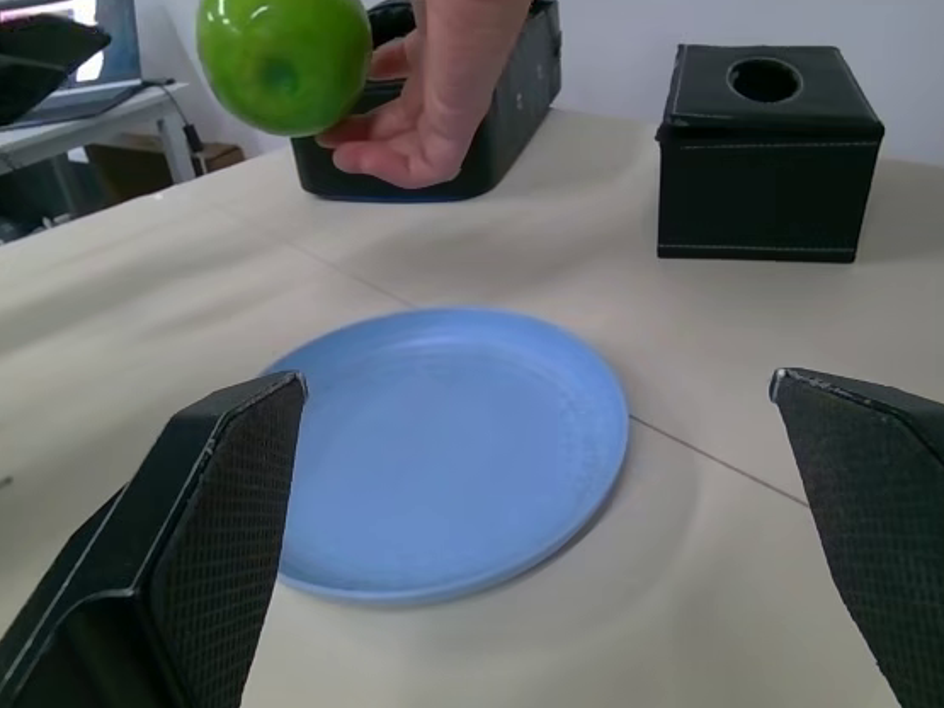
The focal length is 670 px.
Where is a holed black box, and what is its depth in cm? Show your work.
Location: (769, 152)
Edges: (660, 149), (878, 156)
Apparent span = √((878 − 660)² + (156 − 149)²) = 218 px
True span ≈ 11.7 cm
Distance from the camera = focal length × true span ÷ apparent span = 670 × 11.7 ÷ 218 = 36.0 cm
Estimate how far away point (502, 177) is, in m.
0.602
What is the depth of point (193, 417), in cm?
7.6
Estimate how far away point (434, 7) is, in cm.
22.4
